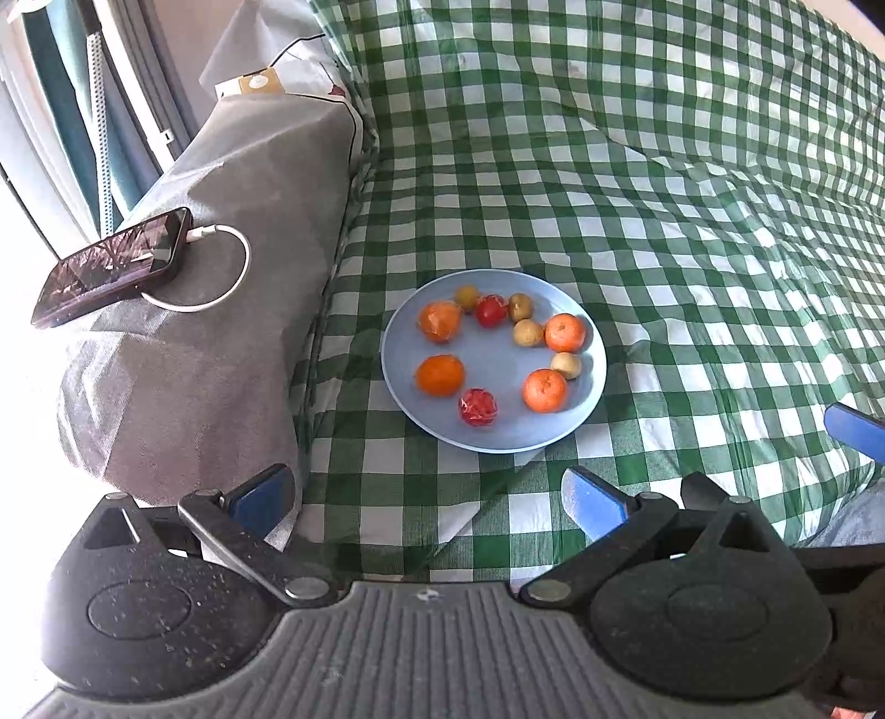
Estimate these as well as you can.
Of the light blue plate at <496, 365> and the orange fruit at <441, 373>, the narrower object in reality is the orange fruit.
Taking the phone at <139, 258> as reference, the small tan fruit at <563, 363> appears on the right side in the photo.
Vertical direction of the orange fruit at <441, 373> from the phone at <139, 258> in the frame: down
